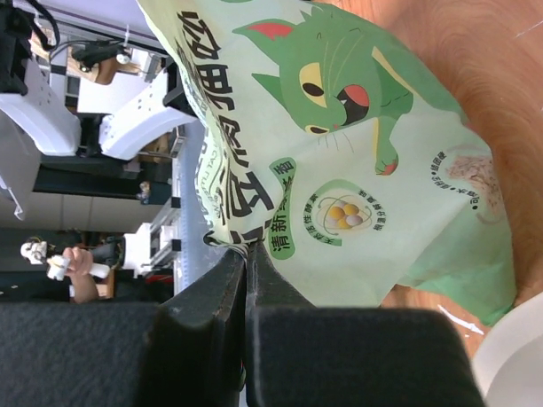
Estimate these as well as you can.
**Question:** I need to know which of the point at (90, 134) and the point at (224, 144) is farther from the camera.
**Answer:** the point at (90, 134)

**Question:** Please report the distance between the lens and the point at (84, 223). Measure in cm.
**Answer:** 458.9 centimetres

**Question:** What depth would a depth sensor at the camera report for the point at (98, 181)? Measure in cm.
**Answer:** 428.4 centimetres

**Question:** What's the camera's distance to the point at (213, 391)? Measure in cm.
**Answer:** 6.1 centimetres

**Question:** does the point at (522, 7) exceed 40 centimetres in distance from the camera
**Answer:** no

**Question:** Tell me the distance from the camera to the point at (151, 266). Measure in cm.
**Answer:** 101.1 centimetres

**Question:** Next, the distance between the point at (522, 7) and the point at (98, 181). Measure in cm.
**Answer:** 469.5 centimetres

